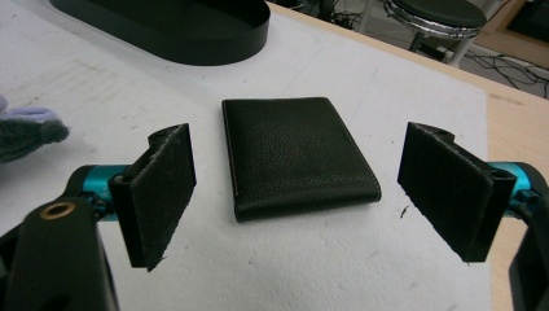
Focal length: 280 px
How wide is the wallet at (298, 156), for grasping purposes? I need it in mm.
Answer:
approx. 95 millimetres
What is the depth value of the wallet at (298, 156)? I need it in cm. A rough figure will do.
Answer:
approx. 20 centimetres
